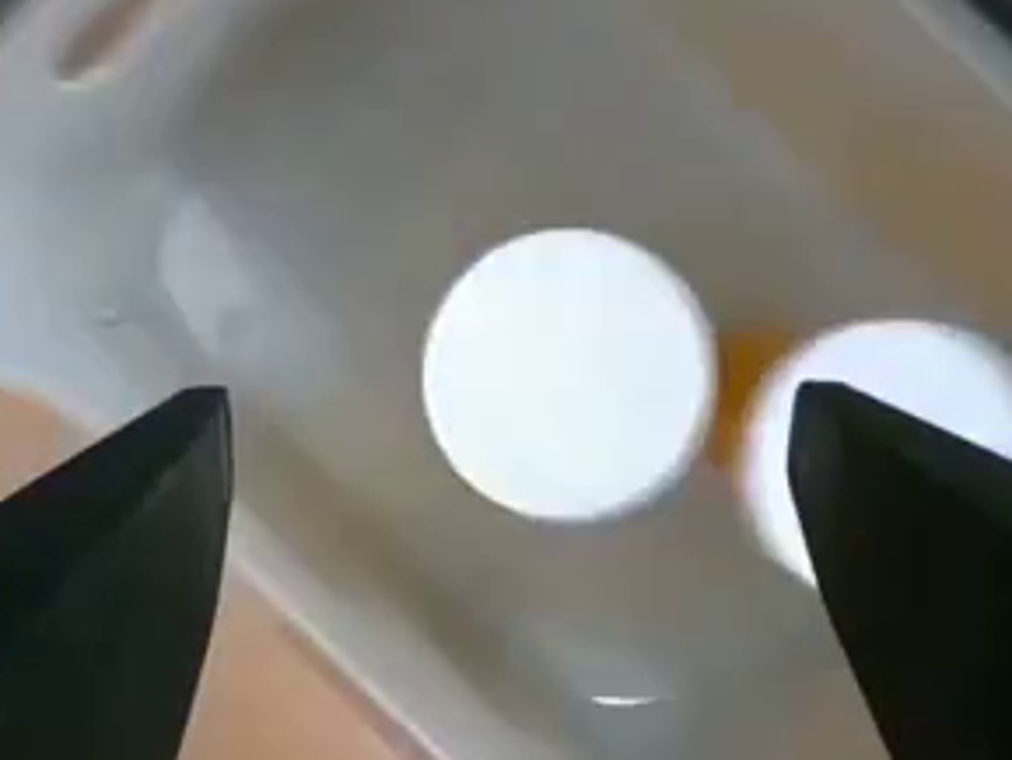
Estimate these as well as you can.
How wide does the white cap at 572,337 measure? I need it in m. Just the number. Answer: 0.045
What's the 3D distance the white cap at 572,337 to the white bin at 477,5? I need it in m. Just the number. Answer: 0.096
Which is at a greater distance from the camera, the white cap at 572,337 or the white bin? Answer: white bin
